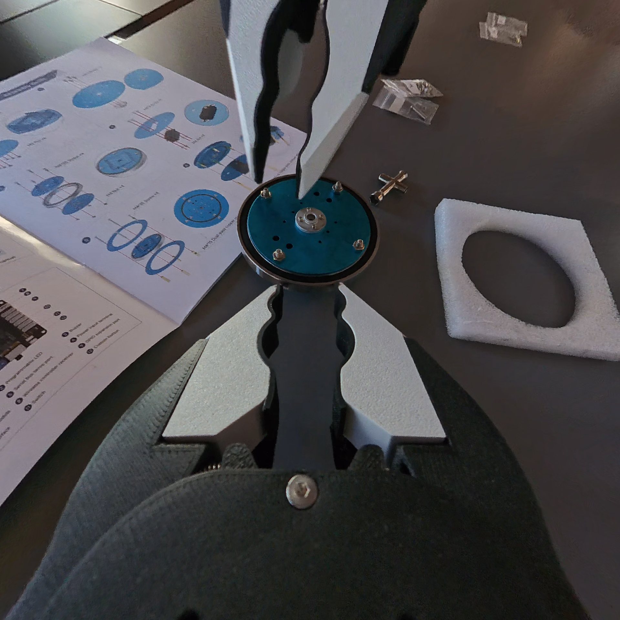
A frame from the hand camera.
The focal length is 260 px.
Where along the depth axis is the spot at pixel [190, 395], counting from the camera? About 7.4 cm.
Please determine how far apart the spot at pixel [589, 19] and the spot at pixel [190, 395] are. About 81.4 cm.
What's the distance between the spot at pixel [100, 386] and the spot at pixel [290, 401]? About 9.6 cm.
Does the camera see the spot at pixel [130, 222] at a greater distance than the spot at pixel [100, 386]? (yes/no) Yes.
